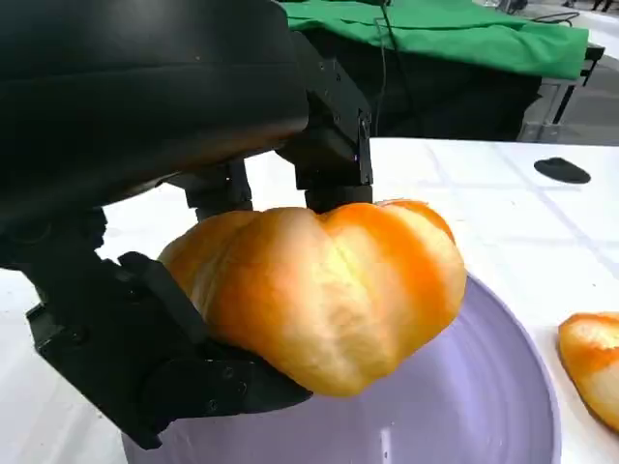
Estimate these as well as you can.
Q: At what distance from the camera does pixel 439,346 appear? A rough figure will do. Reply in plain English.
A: Estimated at 21 cm.
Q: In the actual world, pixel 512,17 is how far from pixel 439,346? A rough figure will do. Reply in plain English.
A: It's about 70 cm.
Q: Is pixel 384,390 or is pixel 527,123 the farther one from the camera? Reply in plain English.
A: Pixel 527,123, I'd say.
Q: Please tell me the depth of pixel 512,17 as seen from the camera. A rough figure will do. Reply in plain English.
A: Roughly 67 cm from the viewpoint.
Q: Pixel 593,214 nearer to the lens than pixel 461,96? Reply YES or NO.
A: YES.
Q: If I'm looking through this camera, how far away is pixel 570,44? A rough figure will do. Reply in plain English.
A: Around 59 cm.
